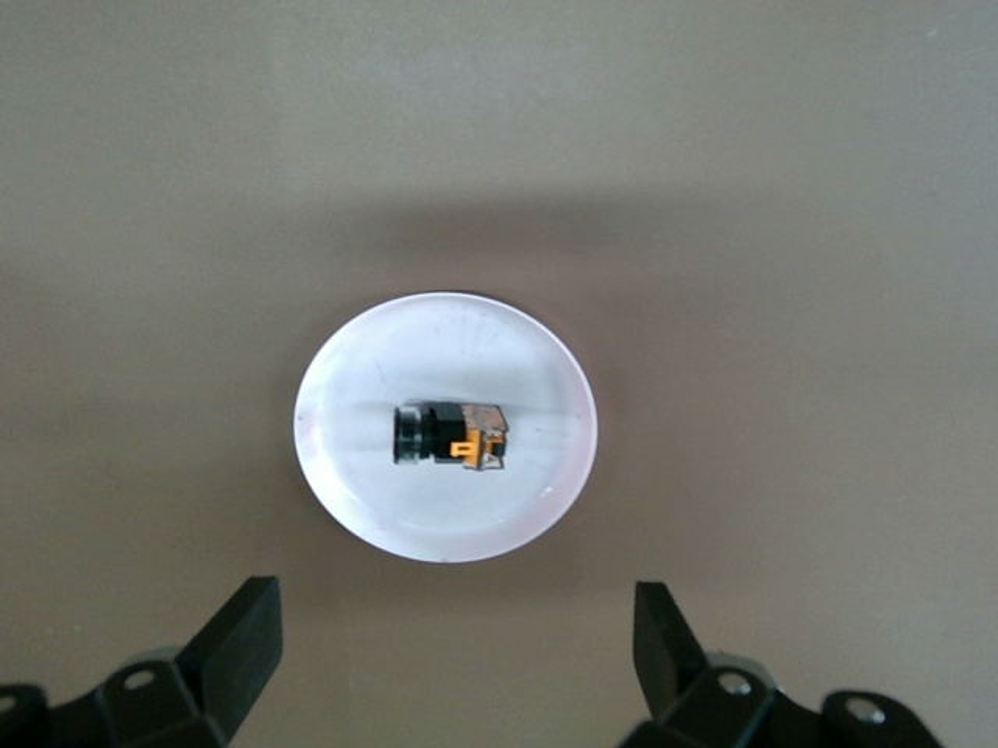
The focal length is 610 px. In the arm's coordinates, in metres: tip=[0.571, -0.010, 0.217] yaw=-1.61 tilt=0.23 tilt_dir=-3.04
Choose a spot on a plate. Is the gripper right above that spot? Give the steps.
Plate: at (424, 346)
Spot straight below the gripper: (469, 355)
Offset right in the image ~ -0.026 m
Offset up in the image ~ 0.006 m
Image right, in the arm's axes = (cos(yaw), sin(yaw)) = (cos(-1.61), sin(-1.61)) = (-0.039, -0.999)
Image up, in the arm's axes = (-sin(yaw), cos(yaw)) = (0.999, -0.039)
Move = offset right * image right + offset up * image up = -0.026 * (-0.039, -0.999) + 0.006 * (0.999, -0.039) = (0.007, 0.026) m
Target = tip + move = (0.571, -0.010) + (0.007, 0.026) = (0.578, 0.016) m
Distance to move = sqrt(0.007**2 + 0.026**2) = 0.027 m
Lined up (within 0.02 m)? 0.027 >= 0.02, so no
